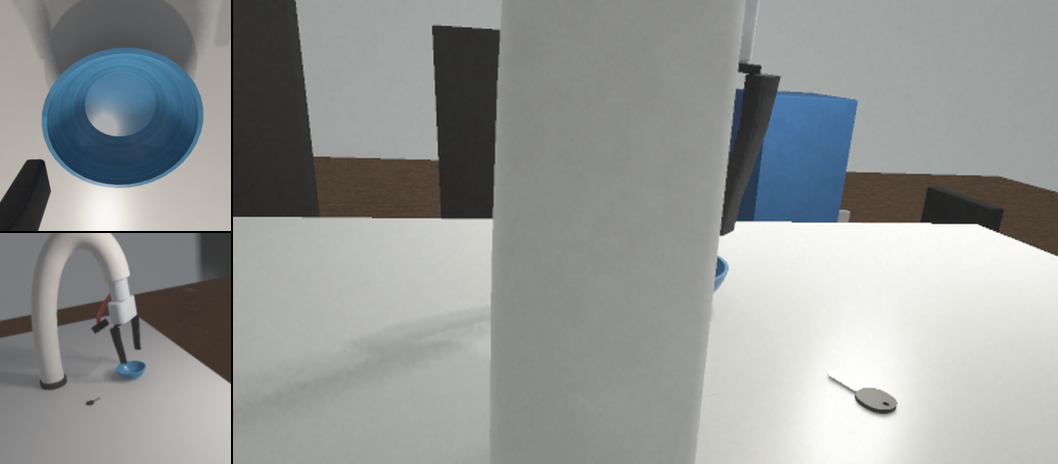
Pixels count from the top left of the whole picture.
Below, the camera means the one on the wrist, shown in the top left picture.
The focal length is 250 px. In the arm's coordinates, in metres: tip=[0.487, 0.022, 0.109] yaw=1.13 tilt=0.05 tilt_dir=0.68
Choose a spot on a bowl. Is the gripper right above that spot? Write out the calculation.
Bowl: pixel (122, 117)
Where the gripper would land: (129, 109)
Gap right in the picture ~ -0.005 m
Gap up in the picture ~ -0.006 m
Picture right, in the arm's axes = (cos(yaw), sin(yaw)) = (cos(1.13), sin(1.13)) = (0.427, 0.904)
Picture up, in the arm's axes = (-sin(yaw), cos(yaw)) = (-0.904, 0.427)
Move = gap right * picture right + gap up * picture up = -0.005 * (0.427, 0.904) + (-0.006) * (-0.904, 0.427) = (0.003, -0.007) m
Target = tip + move = (0.487, 0.022) + (0.003, -0.007) = (0.490, 0.015) m
Length of the move = sqrt(0.003**2 + (-0.007)**2) = 0.008 m
Lined up (within 0.02 m)? 0.008 < 0.02, so yes
